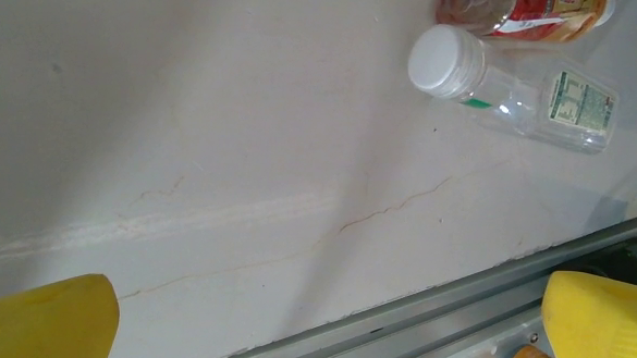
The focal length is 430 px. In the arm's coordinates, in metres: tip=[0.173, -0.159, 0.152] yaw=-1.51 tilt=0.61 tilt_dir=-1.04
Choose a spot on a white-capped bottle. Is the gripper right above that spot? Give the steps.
White-capped bottle: pixel (540, 96)
Where the gripper would land: (179, 166)
Offset right in the picture ~ 0.201 m
Offset up in the picture ~ 0.025 m
Picture right, in the arm's axes = (cos(yaw), sin(yaw)) = (cos(-1.51), sin(-1.51)) = (0.061, -0.998)
Picture up, in the arm's axes = (-sin(yaw), cos(yaw)) = (0.998, 0.061)
Move = offset right * picture right + offset up * picture up = 0.201 * (0.061, -0.998) + 0.025 * (0.998, 0.061) = (0.037, -0.199) m
Target = tip + move = (0.173, -0.159) + (0.037, -0.199) = (0.210, -0.358) m
Length of the move = sqrt(0.037**2 + (-0.199)**2) = 0.202 m
Lined up (within 0.02 m)? 0.202 >= 0.02, so no
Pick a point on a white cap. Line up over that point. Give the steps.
White cap: pixel (445, 61)
Where the gripper would land: (179, 166)
Offset right in the picture ~ 0.134 m
Offset up in the picture ~ 0.047 m
Picture right, in the arm's axes = (cos(yaw), sin(yaw)) = (cos(-1.51), sin(-1.51)) = (0.061, -0.998)
Picture up, in the arm's axes = (-sin(yaw), cos(yaw)) = (0.998, 0.061)
Move = offset right * picture right + offset up * picture up = 0.134 * (0.061, -0.998) + 0.047 * (0.998, 0.061) = (0.055, -0.131) m
Target = tip + move = (0.173, -0.159) + (0.055, -0.131) = (0.228, -0.290) m
Length of the move = sqrt(0.055**2 + (-0.131)**2) = 0.142 m
Already lined up (within 0.02 m)? 0.142 >= 0.02, so no
